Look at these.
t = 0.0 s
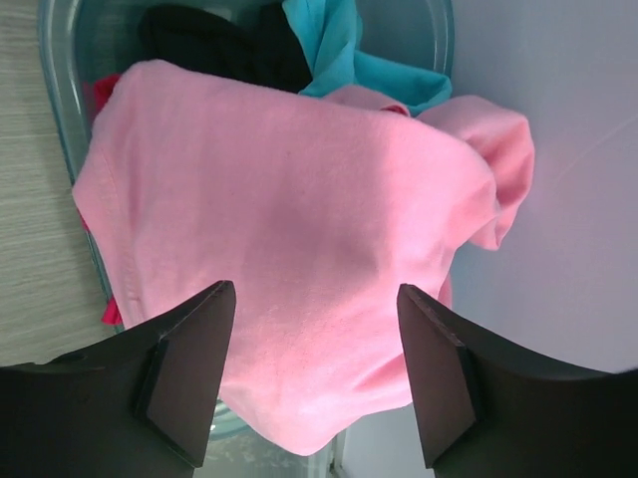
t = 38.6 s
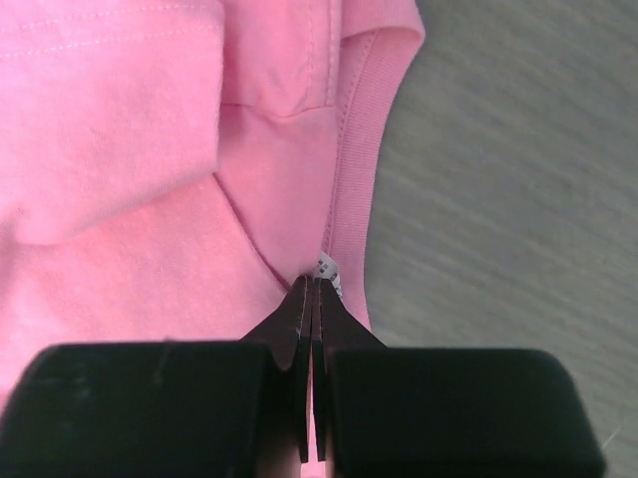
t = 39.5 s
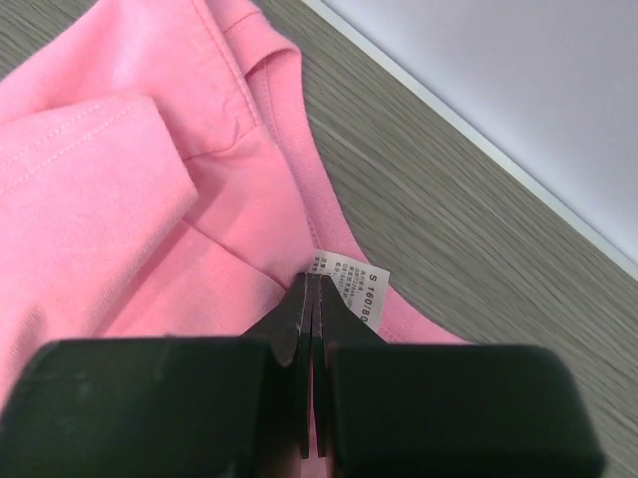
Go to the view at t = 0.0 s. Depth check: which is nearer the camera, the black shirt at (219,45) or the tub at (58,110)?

The tub

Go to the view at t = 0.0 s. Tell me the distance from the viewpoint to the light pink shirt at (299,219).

Around 18.6 centimeters

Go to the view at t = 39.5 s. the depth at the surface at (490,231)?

Around 16.7 centimeters

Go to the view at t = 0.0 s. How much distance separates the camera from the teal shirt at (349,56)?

Around 22.9 centimeters

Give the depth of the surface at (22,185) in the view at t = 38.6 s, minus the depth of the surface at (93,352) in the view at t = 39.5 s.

8.8 centimeters

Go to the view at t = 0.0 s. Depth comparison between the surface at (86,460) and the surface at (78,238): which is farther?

The surface at (78,238)

